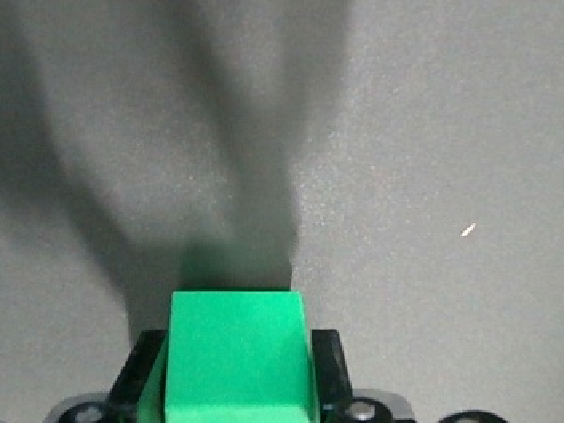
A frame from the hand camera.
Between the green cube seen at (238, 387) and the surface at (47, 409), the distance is 8.2 cm.
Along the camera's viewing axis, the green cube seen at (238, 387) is 14.0 cm out.
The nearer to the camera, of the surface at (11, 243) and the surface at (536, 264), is the surface at (11, 243).
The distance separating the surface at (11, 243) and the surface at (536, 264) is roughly 14.7 cm.
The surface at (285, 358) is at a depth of 14.8 cm.
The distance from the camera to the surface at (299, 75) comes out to 13.5 cm.
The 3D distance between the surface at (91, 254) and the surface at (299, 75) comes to 6.9 cm.
